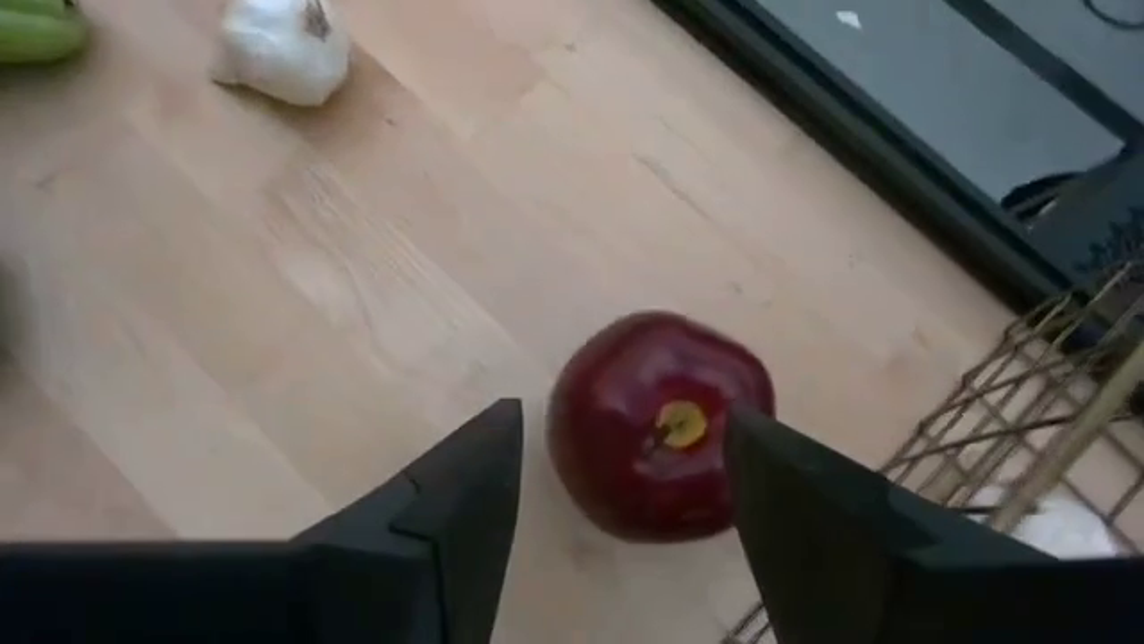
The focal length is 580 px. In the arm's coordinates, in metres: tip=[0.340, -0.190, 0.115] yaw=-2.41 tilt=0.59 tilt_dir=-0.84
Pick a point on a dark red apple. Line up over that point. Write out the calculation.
Dark red apple: pixel (653, 381)
Where the gripper would land: (614, 436)
Gap right in the picture ~ 0.011 m
Gap up in the picture ~ 0.015 m
Picture right, in the arm's axes = (cos(yaw), sin(yaw)) = (cos(-2.41), sin(-2.41)) = (-0.744, -0.668)
Picture up, in the arm's axes = (-sin(yaw), cos(yaw)) = (0.668, -0.744)
Move = gap right * picture right + gap up * picture up = 0.011 * (-0.744, -0.668) + 0.015 * (0.668, -0.744) = (0.002, -0.019) m
Target = tip + move = (0.340, -0.190) + (0.002, -0.019) = (0.342, -0.209) m
Length of the move = sqrt(0.002**2 + (-0.019)**2) = 0.019 m
Lined up before the move (within 0.02 m)? 0.019 < 0.02, so yes
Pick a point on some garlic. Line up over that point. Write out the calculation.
Garlic: pixel (283, 38)
Where the gripper would land: (614, 436)
Gap right in the picture ~ -0.123 m
Gap up in the picture ~ 0.147 m
Picture right, in the arm's axes = (cos(yaw), sin(yaw)) = (cos(-2.41), sin(-2.41)) = (-0.744, -0.668)
Picture up, in the arm's axes = (-sin(yaw), cos(yaw)) = (0.668, -0.744)
Move = gap right * picture right + gap up * picture up = -0.123 * (-0.744, -0.668) + 0.147 * (0.668, -0.744) = (0.190, -0.027) m
Target = tip + move = (0.340, -0.190) + (0.190, -0.027) = (0.530, -0.217) m
Length of the move = sqrt(0.190**2 + (-0.027)**2) = 0.192 m
Lined up before the move (within 0.02 m)? 0.192 >= 0.02, so no
